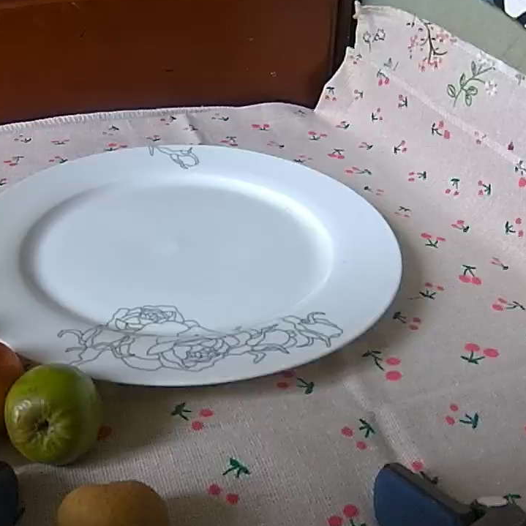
Input: Would rotating the camera to the right push the green fruit near (54,402) further from the centre of view?
Output: yes
Input: Which side of the green fruit near (54,402) do I nudge, right or left, so it ends up farther from the middle of the image?
Output: right
Input: In a list sorted by increasing x-coordinate, would an object exactly at the image centre come after or before the white plate near (172,267)?
Output: after
Input: If the white plate near (172,267) were knocked straight sideways toward the closer of the photo's left and right edges, which edge would it head for, right or left?
Output: left
